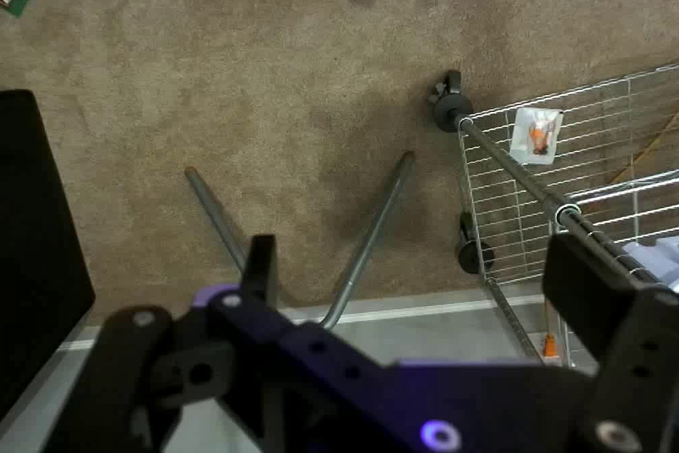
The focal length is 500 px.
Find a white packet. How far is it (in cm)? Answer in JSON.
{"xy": [535, 136], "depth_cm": 102.1}
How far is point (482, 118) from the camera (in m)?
1.08
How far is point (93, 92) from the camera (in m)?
1.22
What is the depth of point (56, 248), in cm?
125.3
